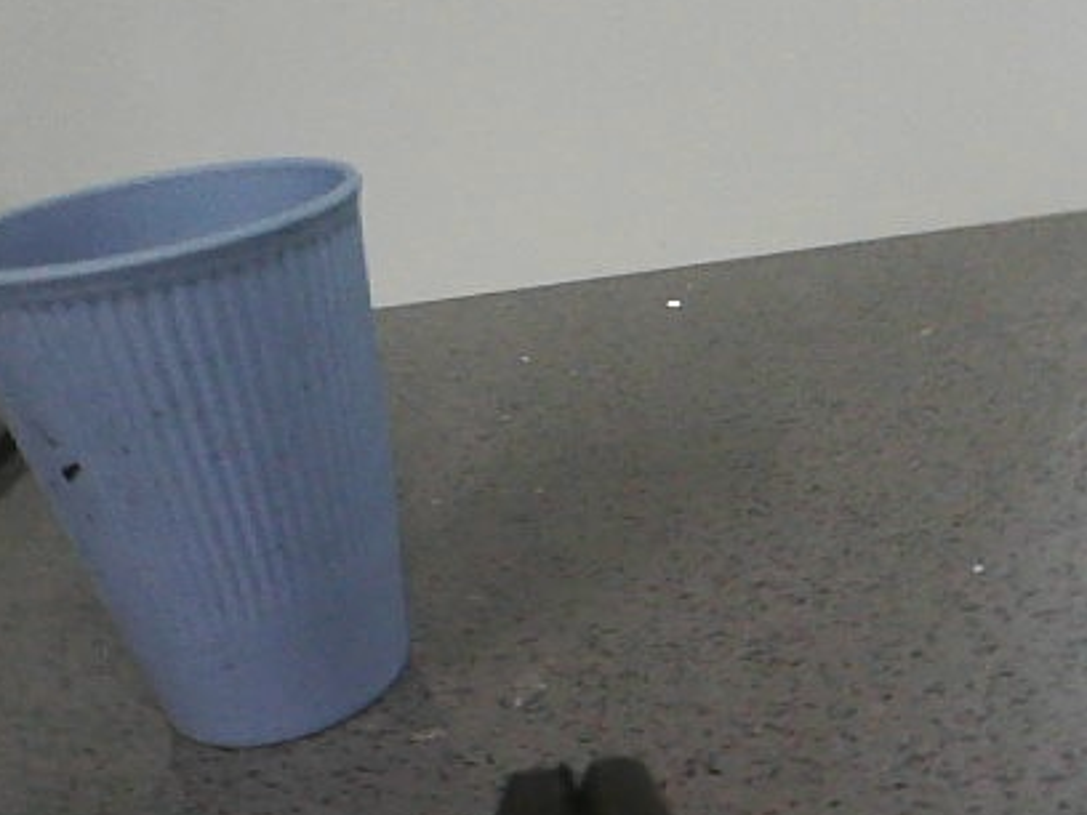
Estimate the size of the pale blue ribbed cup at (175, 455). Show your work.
Real span ~ 12.6 cm
Endpoints: (134, 180), (219, 744)
Span in the image = sqrt((219 - 134)**2 + (744 - 180)**2) = 570 px
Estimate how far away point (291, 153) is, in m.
0.540
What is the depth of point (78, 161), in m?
0.540
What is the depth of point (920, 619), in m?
0.283
